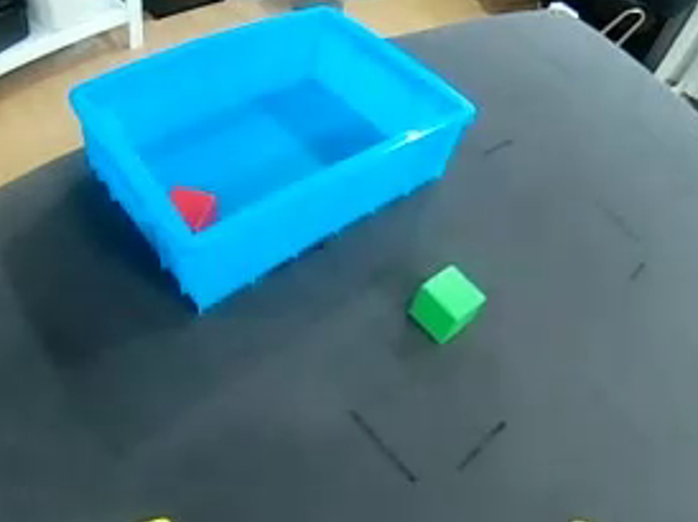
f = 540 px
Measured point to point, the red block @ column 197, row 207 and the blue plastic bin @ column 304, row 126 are 6 in apart.
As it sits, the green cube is 1 in tall.
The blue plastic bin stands 3 in high.
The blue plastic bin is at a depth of 16 in.
